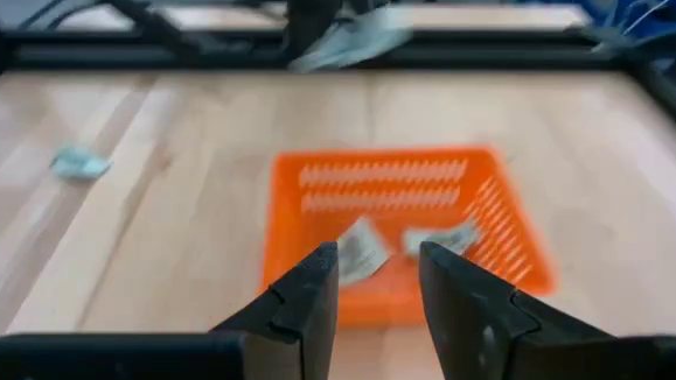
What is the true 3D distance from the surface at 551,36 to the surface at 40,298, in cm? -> About 55.9 centimeters
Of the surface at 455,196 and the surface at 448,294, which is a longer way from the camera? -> The surface at 455,196
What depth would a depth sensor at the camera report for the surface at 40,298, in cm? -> About 24.8 centimeters
